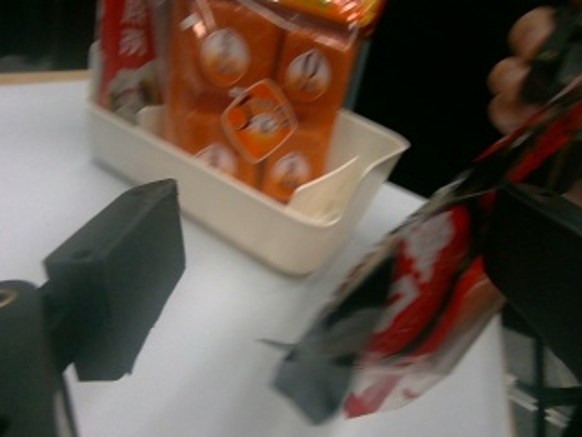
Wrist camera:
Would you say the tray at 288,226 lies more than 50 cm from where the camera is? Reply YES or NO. NO
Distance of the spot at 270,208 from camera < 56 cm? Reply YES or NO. YES
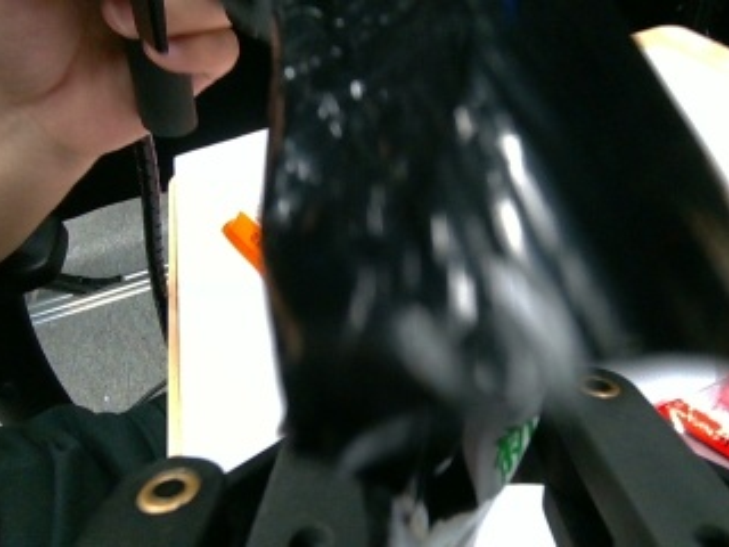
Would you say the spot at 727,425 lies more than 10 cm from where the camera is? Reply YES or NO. YES
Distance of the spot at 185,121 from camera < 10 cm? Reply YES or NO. NO
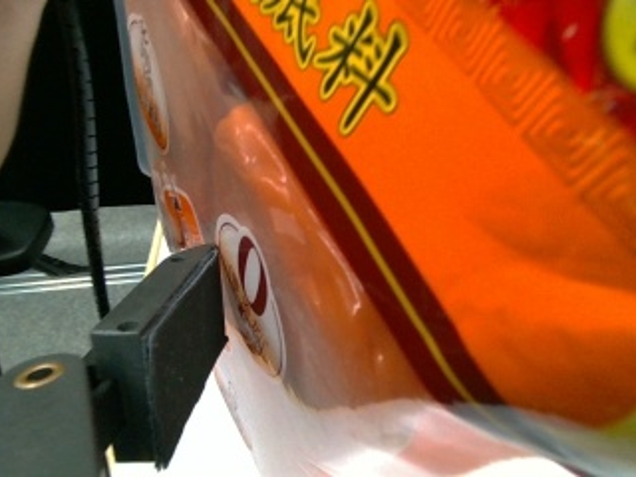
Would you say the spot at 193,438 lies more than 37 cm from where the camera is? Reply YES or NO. NO
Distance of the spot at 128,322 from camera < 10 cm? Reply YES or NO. YES
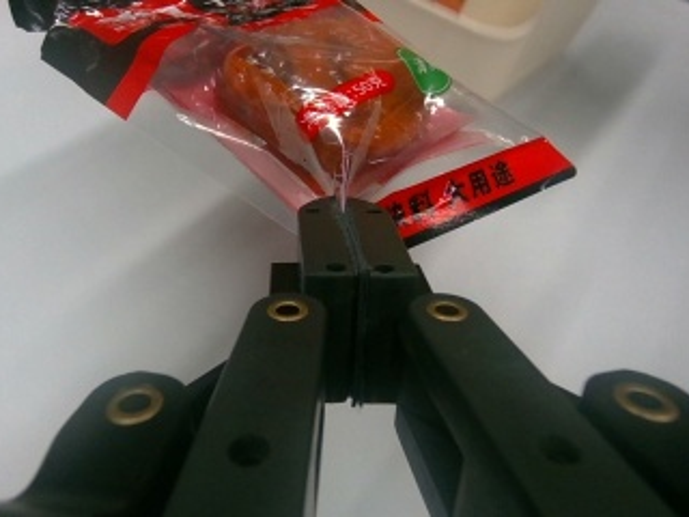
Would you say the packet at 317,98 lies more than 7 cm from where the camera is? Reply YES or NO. YES
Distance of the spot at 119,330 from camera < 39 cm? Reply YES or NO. YES
